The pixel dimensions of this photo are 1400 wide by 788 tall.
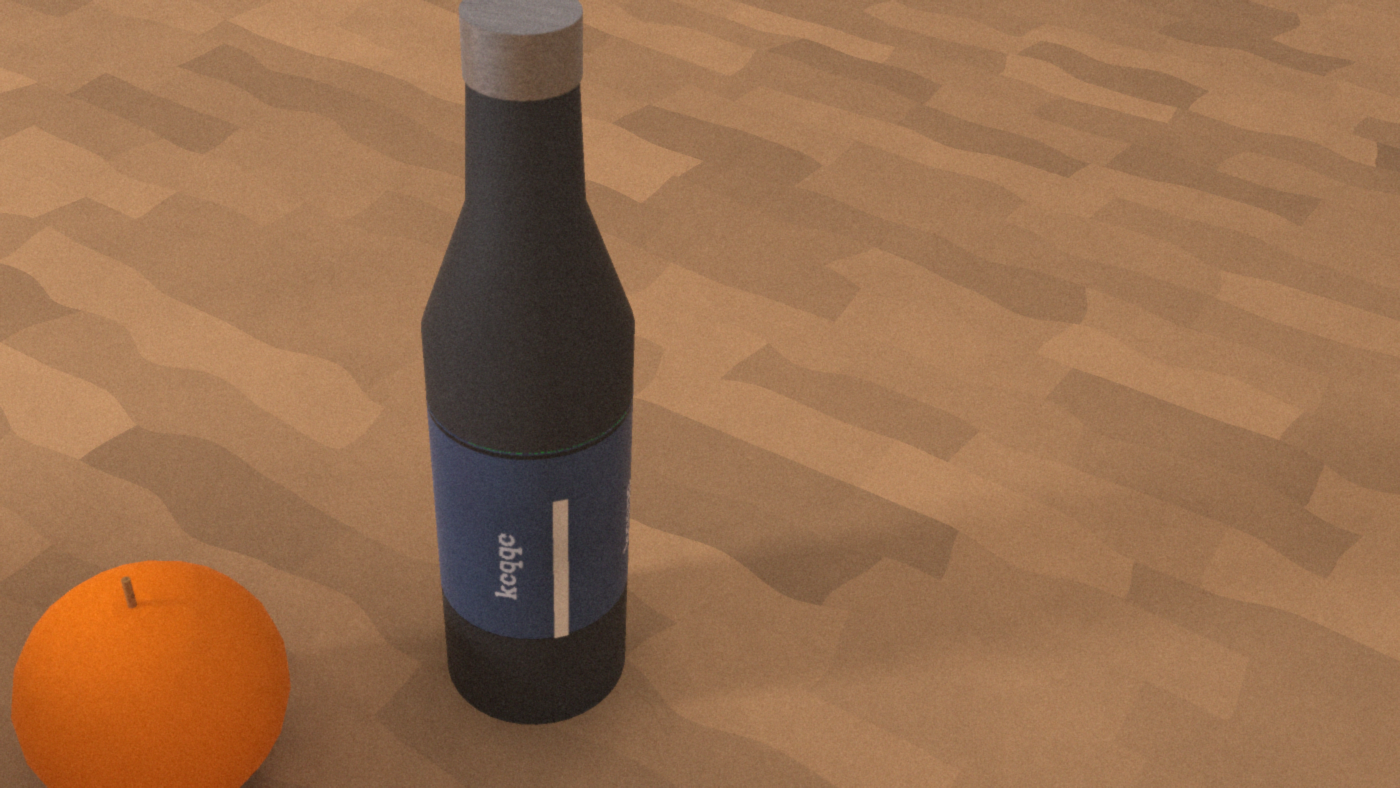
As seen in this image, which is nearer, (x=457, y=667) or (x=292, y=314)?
(x=457, y=667)

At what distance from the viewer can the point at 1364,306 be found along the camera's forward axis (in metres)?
0.69

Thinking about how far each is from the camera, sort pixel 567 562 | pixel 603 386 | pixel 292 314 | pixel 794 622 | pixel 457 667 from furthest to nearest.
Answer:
pixel 292 314 → pixel 794 622 → pixel 457 667 → pixel 567 562 → pixel 603 386

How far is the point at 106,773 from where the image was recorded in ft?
1.30

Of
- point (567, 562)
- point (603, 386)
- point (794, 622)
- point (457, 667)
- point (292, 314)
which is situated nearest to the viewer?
point (603, 386)

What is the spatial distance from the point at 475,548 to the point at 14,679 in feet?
0.44

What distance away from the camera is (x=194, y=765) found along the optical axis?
0.40 m

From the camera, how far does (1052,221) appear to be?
74.3 centimetres

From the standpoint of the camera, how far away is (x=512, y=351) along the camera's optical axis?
385mm

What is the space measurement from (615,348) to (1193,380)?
1.116 feet

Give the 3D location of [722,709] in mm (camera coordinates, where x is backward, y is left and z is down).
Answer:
(-482, -7, 104)

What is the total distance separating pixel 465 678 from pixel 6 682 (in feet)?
0.49

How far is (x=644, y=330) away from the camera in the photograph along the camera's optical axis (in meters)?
0.65

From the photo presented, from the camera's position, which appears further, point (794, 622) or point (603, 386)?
point (794, 622)

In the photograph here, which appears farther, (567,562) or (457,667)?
(457,667)

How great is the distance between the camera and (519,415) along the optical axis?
0.39 m

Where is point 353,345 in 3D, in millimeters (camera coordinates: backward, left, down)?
(-629, 149, -21)

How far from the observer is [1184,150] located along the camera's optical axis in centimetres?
81.2

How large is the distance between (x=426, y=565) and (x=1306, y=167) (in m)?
0.55

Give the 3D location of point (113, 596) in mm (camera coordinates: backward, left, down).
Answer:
(-412, 166, 57)

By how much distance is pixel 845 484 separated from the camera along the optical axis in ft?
1.88

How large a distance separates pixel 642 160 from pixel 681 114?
58mm

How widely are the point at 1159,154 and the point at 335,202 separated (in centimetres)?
44.4
